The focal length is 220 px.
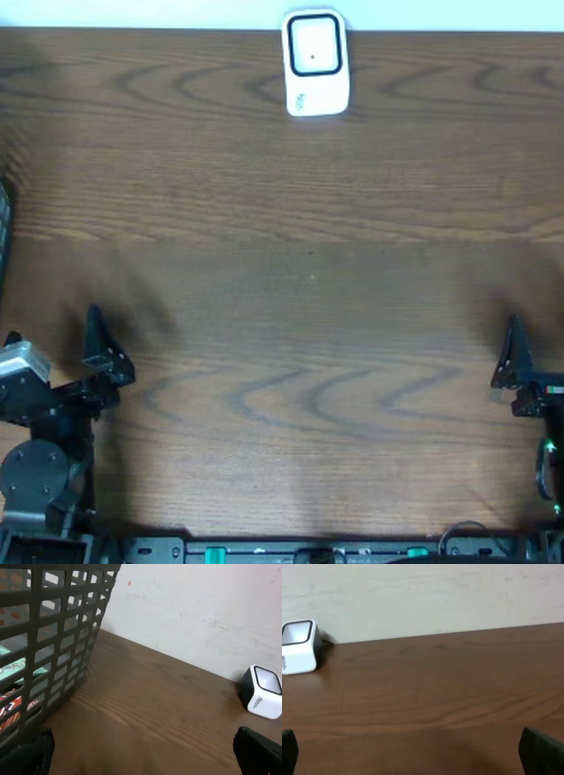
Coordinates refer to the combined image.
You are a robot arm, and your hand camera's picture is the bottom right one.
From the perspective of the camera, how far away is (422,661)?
49.4 cm

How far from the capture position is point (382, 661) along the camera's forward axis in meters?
0.502

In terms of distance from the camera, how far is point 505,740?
0.302m

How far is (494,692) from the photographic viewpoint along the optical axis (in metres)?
0.389

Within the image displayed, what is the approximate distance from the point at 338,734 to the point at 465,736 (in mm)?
186

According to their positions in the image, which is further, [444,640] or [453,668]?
[444,640]

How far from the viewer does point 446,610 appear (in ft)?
1.916

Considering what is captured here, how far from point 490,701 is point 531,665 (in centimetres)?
15.3

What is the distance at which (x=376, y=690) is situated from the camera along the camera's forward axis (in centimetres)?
40.9

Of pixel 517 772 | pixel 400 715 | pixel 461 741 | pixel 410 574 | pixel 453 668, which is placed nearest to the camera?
pixel 517 772

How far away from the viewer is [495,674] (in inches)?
17.14

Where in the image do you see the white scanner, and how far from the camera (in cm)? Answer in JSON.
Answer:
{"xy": [296, 647], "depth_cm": 43.9}

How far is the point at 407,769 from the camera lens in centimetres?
27.0

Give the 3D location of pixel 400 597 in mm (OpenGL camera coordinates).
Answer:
(-57, 183, -552)

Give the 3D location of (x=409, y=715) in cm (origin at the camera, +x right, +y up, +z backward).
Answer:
(-2.2, -7.3, -34.9)

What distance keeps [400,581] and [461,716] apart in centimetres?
36.3

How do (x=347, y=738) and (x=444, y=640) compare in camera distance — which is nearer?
(x=347, y=738)

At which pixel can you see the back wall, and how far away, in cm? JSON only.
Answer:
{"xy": [427, 581], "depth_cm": 54.2}

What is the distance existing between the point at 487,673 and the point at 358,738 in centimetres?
26.9
